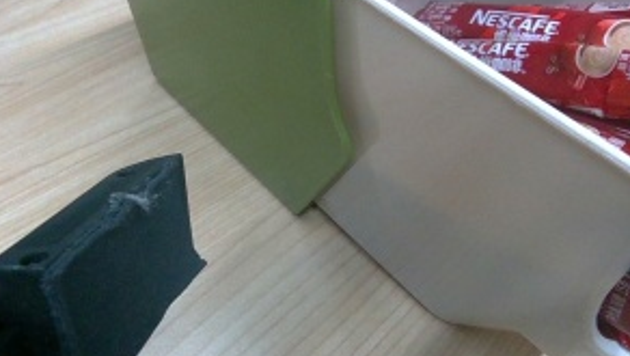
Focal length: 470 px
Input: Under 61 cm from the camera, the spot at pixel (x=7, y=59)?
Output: Yes
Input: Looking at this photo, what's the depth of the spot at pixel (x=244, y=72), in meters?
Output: 0.164 m
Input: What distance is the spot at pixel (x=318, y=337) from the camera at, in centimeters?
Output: 17.3 cm
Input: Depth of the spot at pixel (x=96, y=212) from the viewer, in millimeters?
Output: 71 mm
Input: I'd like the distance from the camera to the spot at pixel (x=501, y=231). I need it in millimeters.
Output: 102 mm
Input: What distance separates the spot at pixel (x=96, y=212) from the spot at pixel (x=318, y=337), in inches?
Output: 4.7 in
